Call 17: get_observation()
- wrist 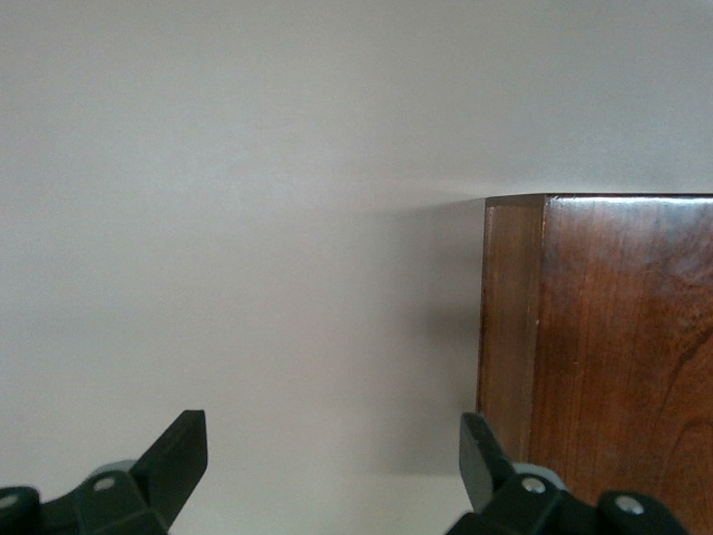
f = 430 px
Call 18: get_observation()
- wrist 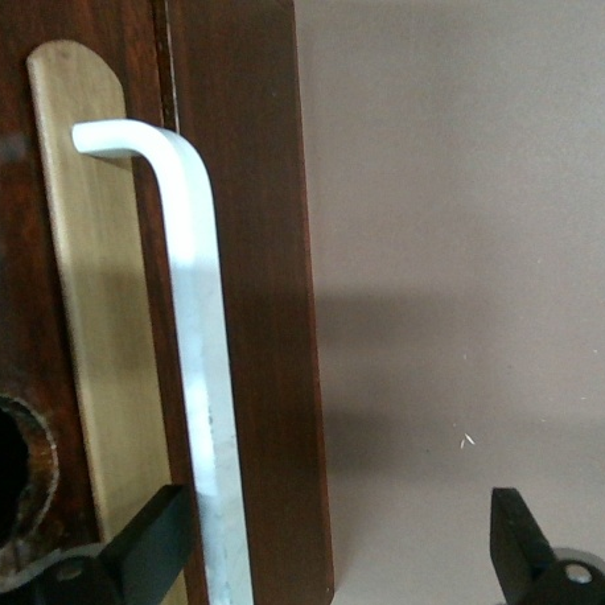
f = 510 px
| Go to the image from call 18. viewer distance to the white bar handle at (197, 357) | 13.1 centimetres |
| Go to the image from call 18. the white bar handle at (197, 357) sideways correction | 3.4 centimetres to the left |
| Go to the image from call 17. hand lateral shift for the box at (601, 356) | 23.0 centimetres to the right |
